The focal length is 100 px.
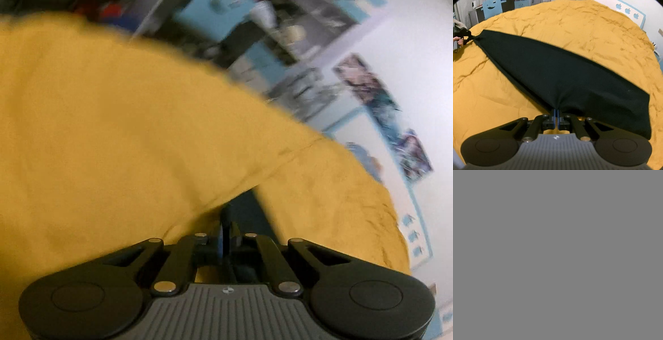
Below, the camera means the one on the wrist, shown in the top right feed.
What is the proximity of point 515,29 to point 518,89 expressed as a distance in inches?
16.34

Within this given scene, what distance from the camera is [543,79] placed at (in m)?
0.228

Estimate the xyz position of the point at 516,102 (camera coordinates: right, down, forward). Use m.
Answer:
(-0.088, 0.035, 0.197)

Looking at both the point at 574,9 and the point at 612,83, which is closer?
the point at 612,83

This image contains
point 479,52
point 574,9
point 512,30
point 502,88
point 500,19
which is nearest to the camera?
point 502,88

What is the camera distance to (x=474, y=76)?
0.717ft

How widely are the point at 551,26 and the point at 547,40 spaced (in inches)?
7.76

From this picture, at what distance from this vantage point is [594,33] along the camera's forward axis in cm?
51.4

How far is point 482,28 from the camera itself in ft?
1.444

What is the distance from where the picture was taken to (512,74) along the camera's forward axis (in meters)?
0.239

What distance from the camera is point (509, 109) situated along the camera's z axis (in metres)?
0.183

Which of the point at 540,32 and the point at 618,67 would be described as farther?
the point at 540,32

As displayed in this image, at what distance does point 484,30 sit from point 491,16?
4.533 ft

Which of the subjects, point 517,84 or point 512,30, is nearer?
point 517,84

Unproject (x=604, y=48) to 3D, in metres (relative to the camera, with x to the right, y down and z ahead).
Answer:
(0.232, -0.190, 0.411)

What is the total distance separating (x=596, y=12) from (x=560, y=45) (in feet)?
3.435

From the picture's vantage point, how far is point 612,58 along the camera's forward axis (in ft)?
1.209

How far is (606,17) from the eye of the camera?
0.854 m

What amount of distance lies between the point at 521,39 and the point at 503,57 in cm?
12.2

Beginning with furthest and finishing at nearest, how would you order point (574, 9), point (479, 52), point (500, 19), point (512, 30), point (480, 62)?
point (574, 9), point (500, 19), point (512, 30), point (479, 52), point (480, 62)

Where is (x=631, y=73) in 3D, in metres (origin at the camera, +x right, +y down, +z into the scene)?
(0.319, -0.061, 0.327)

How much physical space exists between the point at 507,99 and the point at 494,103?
0.033 m

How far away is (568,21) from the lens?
60.6 cm
